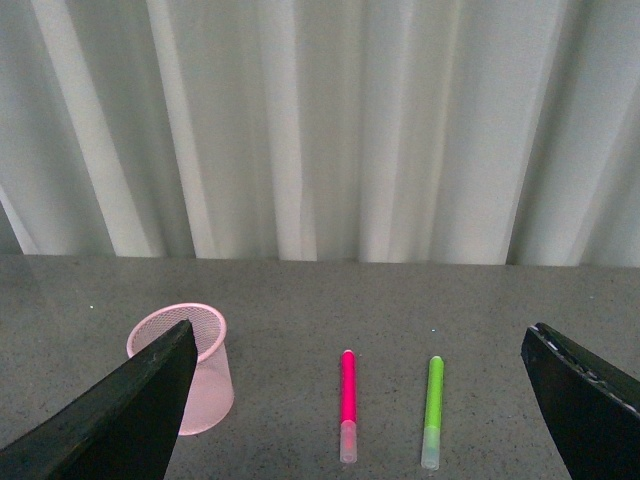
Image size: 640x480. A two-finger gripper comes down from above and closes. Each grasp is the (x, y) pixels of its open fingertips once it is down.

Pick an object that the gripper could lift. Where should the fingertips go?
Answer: [[331, 401], [365, 402]]

